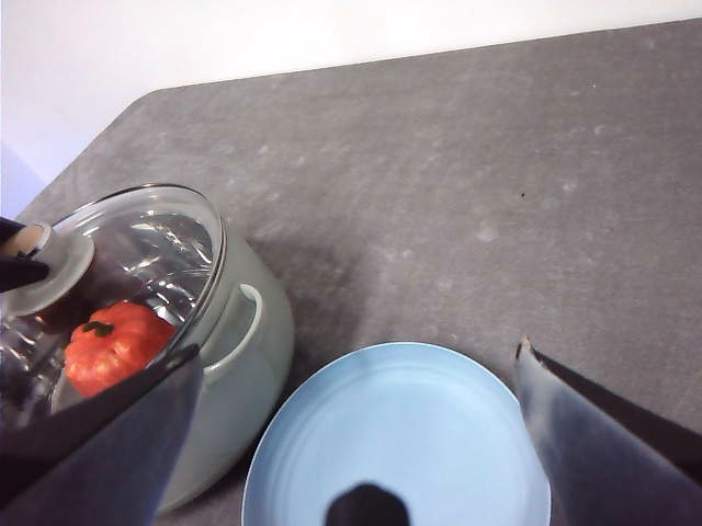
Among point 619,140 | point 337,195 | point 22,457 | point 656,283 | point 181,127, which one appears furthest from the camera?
point 181,127

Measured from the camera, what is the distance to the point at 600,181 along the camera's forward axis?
44.1 cm

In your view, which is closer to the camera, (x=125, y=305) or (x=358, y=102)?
(x=125, y=305)

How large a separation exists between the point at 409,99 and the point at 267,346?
1.347 ft

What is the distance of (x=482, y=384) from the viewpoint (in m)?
0.341

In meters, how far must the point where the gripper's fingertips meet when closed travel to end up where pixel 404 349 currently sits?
0.245

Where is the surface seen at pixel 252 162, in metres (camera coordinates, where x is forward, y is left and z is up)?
(0.663, 0.143, 0.133)

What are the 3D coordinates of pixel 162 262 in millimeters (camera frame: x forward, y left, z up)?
(430, 171, -1)

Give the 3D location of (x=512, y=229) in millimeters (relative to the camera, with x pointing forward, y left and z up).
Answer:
(441, -136, 29)

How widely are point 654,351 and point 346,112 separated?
1.557ft

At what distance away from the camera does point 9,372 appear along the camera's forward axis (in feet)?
1.245

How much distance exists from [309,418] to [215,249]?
14.6cm

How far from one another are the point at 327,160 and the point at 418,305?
0.263 meters

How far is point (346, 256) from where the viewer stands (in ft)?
1.605

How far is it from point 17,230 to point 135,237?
0.086 metres

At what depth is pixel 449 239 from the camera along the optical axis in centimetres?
45.9

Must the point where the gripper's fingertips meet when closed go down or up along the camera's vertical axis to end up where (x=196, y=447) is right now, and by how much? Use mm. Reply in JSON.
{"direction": "down", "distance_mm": 97}

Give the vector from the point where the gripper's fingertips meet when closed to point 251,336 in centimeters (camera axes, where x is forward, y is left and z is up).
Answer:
(16.5, 6.5, -2.0)

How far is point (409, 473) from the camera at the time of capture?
1.094 ft

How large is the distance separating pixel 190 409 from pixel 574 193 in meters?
0.410

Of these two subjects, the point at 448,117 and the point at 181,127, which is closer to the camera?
the point at 448,117

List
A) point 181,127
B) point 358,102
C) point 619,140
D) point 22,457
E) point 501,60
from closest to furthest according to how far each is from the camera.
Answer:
1. point 22,457
2. point 619,140
3. point 501,60
4. point 358,102
5. point 181,127

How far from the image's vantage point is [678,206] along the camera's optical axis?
1.303 ft

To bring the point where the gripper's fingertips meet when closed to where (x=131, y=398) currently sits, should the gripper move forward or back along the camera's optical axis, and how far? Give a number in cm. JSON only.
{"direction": "back", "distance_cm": 3.9}

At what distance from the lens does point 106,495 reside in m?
0.088

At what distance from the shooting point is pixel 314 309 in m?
0.459
